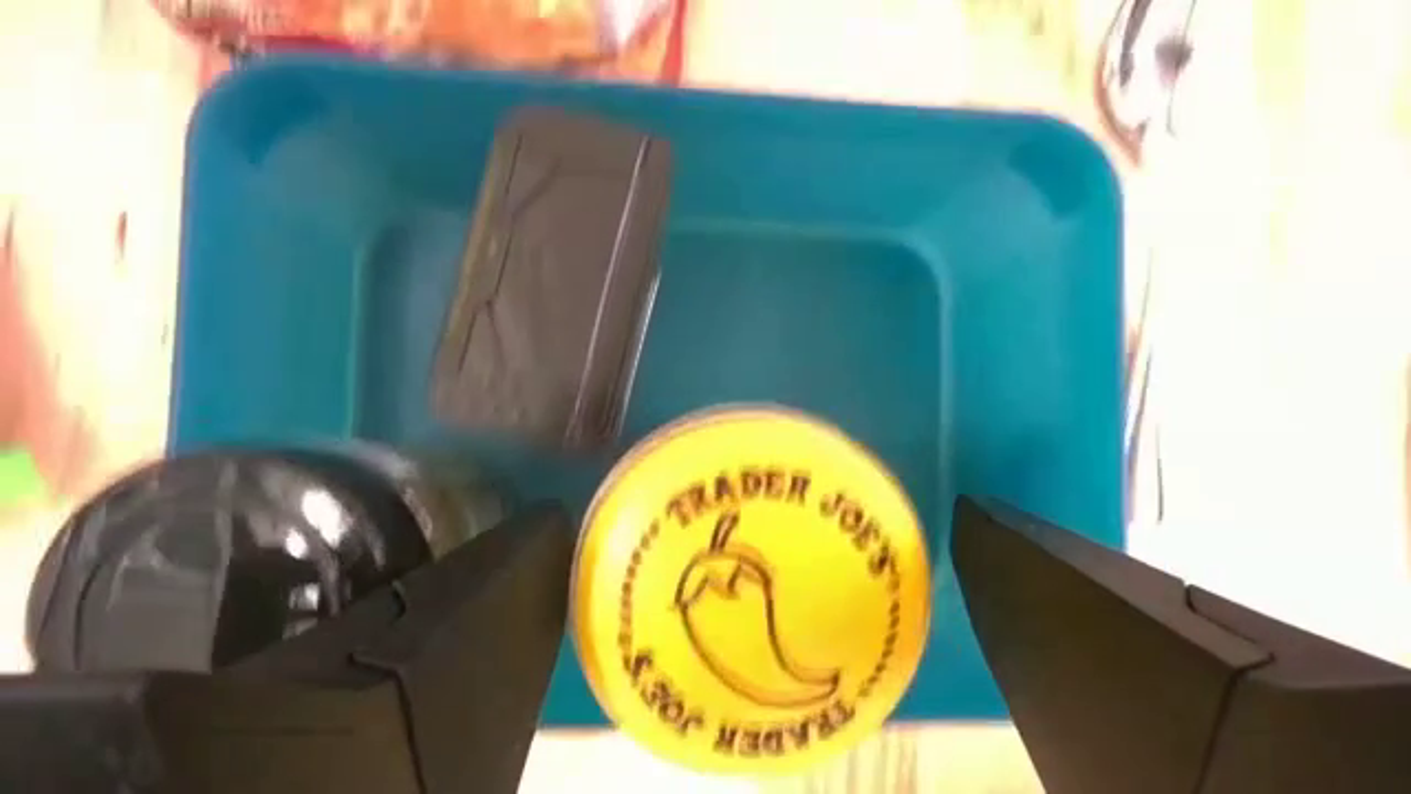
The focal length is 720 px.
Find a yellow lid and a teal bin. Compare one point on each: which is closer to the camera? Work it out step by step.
Yellow lid: pixel (752, 574), depth ~ 9.1 cm
Teal bin: pixel (889, 294), depth ~ 21.2 cm
Depths: 9.1 < 21.2
Closer: yellow lid
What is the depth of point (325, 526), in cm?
9.0
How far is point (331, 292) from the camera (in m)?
0.179
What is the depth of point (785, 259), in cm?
20.9
